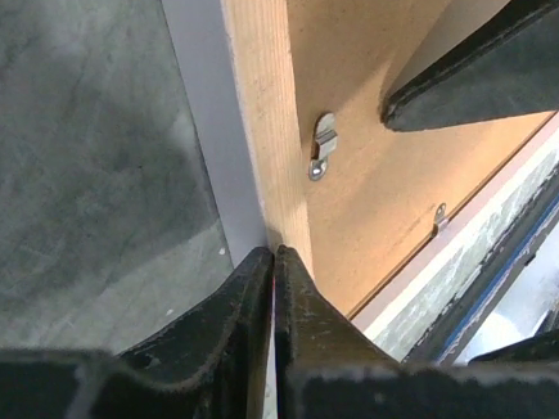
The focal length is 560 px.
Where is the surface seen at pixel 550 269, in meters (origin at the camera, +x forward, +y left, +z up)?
(0.658, -0.326, -0.072)

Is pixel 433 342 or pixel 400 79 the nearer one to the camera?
pixel 400 79

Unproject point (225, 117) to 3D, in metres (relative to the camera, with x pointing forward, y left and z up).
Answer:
(0.120, 0.012, 0.020)

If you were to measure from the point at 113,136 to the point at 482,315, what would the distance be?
418 mm

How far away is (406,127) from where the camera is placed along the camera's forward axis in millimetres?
173

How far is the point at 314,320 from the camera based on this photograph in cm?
9.2

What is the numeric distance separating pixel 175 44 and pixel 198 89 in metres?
0.011

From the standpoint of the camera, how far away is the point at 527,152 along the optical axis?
32.0 cm

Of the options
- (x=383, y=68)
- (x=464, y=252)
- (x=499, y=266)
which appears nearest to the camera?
(x=383, y=68)

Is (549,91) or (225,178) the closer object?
(225,178)

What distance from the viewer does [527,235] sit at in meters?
0.457

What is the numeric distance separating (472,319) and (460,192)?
0.211 m

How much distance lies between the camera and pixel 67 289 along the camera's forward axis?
131 millimetres

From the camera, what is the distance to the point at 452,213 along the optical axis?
0.282 meters

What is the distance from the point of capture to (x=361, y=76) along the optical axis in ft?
0.511

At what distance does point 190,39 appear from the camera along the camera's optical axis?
0.111m

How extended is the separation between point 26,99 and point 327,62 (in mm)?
73

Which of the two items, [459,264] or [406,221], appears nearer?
[406,221]

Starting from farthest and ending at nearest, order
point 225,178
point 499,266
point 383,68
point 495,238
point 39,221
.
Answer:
point 499,266 > point 495,238 > point 383,68 > point 225,178 > point 39,221

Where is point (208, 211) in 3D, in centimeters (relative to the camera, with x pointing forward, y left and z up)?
(15.3, 1.9, 0.0)

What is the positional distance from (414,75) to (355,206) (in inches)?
1.92

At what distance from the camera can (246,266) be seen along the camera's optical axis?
126 millimetres

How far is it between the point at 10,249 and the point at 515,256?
16.86 inches
